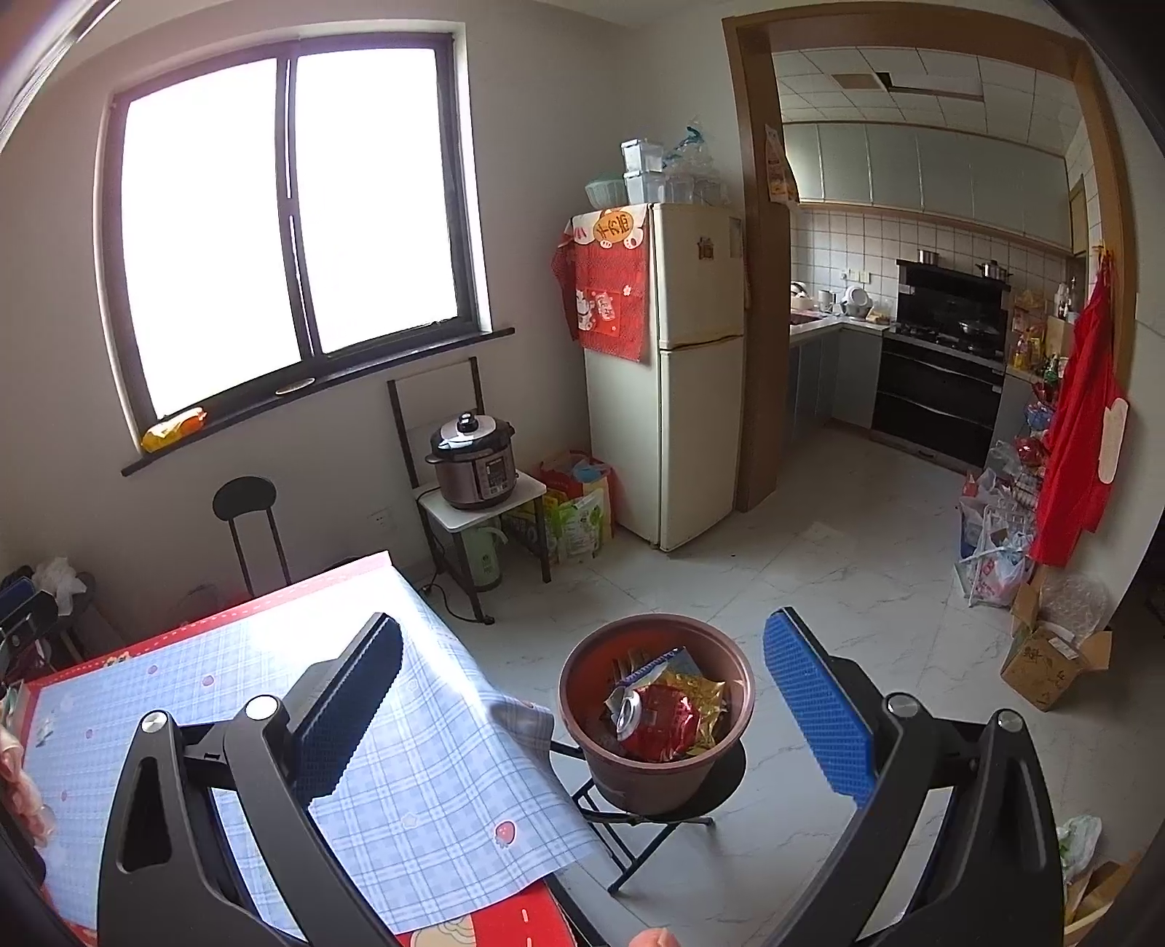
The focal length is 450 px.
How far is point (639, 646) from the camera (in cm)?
63.9
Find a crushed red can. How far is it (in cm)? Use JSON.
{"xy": [641, 718], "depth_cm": 48.5}
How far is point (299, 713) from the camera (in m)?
0.069
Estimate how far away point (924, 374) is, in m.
2.178
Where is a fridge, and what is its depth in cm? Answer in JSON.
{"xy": [670, 372], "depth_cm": 147.0}
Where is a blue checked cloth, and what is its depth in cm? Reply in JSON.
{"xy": [365, 765], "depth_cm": 40.6}
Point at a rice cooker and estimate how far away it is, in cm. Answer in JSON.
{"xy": [474, 467], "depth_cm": 137.3}
